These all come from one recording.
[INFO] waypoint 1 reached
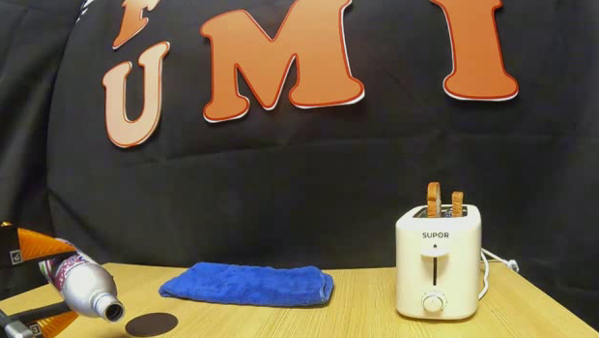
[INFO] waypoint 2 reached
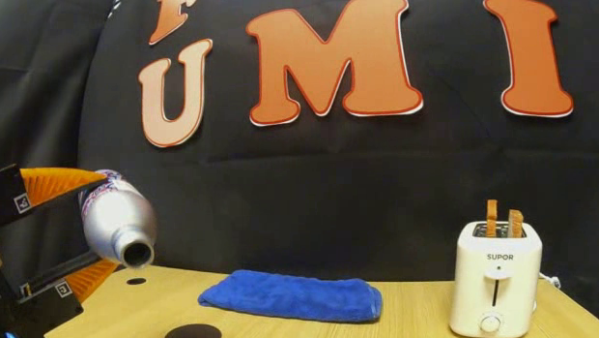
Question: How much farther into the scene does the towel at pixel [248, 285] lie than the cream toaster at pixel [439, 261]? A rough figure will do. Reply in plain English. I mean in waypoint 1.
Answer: Looks like 0.18m.

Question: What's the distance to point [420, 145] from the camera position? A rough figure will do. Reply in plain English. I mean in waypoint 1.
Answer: 0.52m.

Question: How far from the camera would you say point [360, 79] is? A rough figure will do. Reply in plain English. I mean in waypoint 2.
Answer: 0.55m or so.

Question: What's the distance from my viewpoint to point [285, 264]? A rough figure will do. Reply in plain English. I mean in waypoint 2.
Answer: It's about 0.64m away.

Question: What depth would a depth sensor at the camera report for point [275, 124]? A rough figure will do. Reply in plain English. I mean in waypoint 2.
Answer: It's roughly 0.63m from the lens.

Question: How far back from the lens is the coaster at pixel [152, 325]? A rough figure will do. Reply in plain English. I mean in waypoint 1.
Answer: It's 0.39m away.

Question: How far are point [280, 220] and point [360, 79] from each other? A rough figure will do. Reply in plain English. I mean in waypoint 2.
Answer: Just about 0.36m.

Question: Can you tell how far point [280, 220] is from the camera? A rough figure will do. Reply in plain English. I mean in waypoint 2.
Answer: Its depth is about 0.64m.

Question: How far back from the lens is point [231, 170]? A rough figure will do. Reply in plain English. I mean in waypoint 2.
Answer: About 0.68m from the camera.

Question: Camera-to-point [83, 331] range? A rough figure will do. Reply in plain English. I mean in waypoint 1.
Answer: Estimated at 0.34m.

